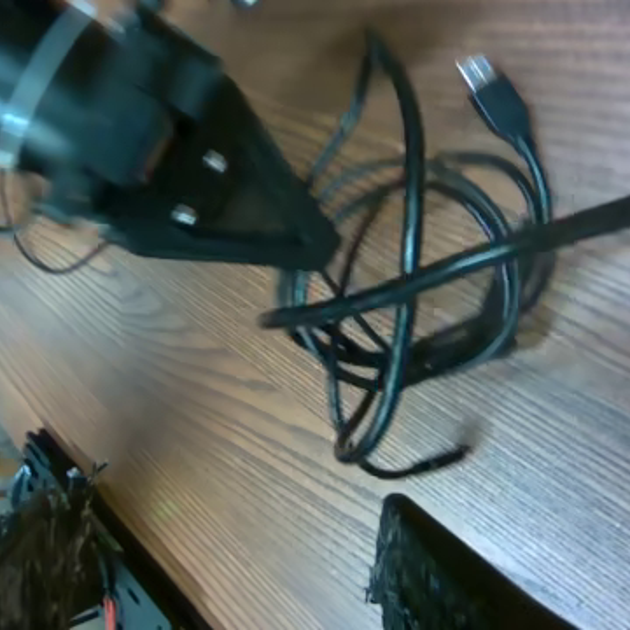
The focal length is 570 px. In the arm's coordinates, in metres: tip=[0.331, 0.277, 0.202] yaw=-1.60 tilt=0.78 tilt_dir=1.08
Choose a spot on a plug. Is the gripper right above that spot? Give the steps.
Plug: at (496, 91)
Spot straight below the gripper: (550, 355)
Error right in the picture: about -0.028 m
Error up in the picture: about 0.118 m
Picture right, in the arm's axes = (cos(yaw), sin(yaw)) = (cos(-1.60), sin(-1.60)) = (-0.029, -1.000)
Picture up, in the arm's axes = (-sin(yaw), cos(yaw)) = (1.000, -0.029)
Move = error right * picture right + error up * picture up = -0.028 * (-0.029, -1.000) + 0.118 * (1.000, -0.029) = (0.119, 0.025) m
Goal = tip + move = (0.331, 0.277) + (0.119, 0.025) = (0.450, 0.302) m
Distance to move = sqrt(0.119^2 + 0.025^2) = 0.122 m
Lined up (within 0.02 m)? 0.122 >= 0.02, so no
